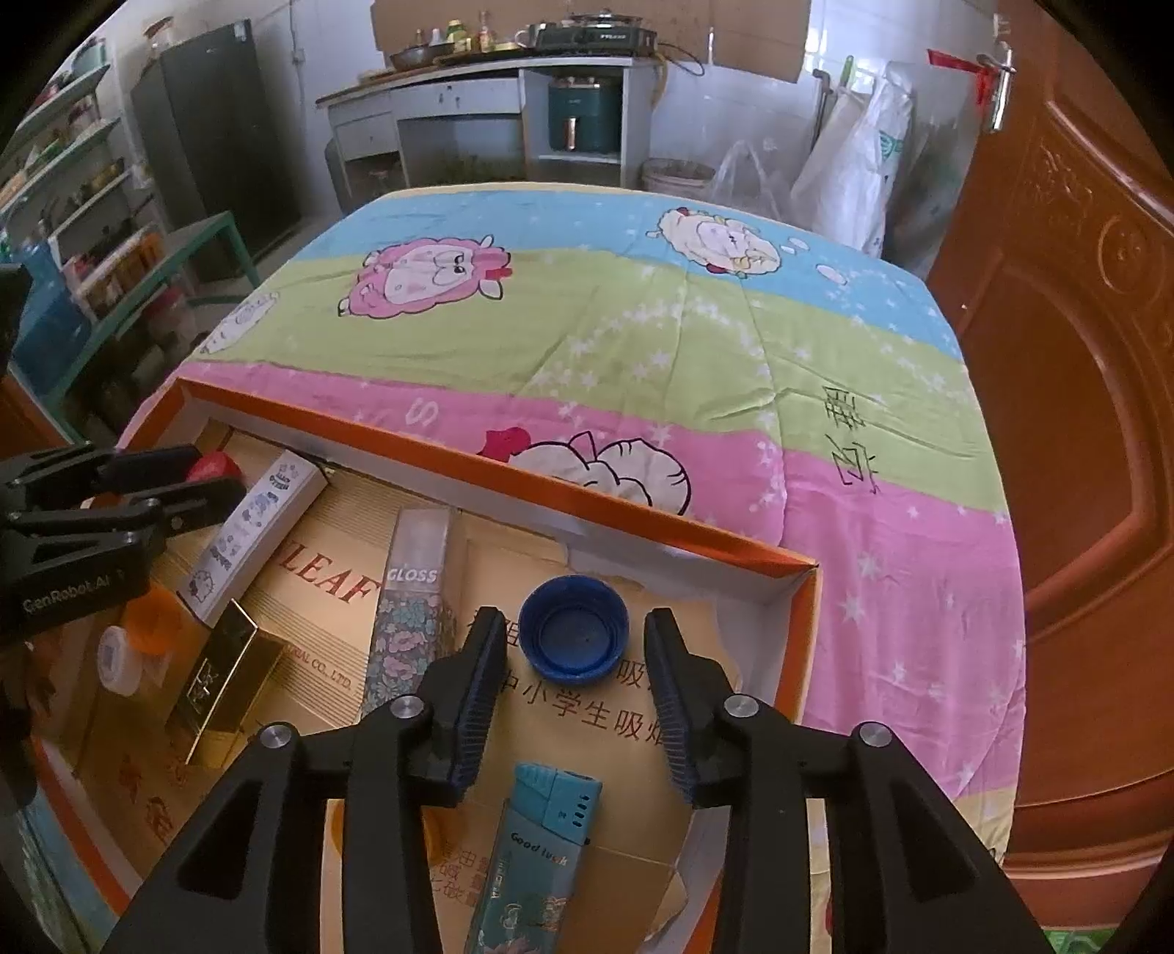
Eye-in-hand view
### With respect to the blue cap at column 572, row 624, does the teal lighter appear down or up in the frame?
down

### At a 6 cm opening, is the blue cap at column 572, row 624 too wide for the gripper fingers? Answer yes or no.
no

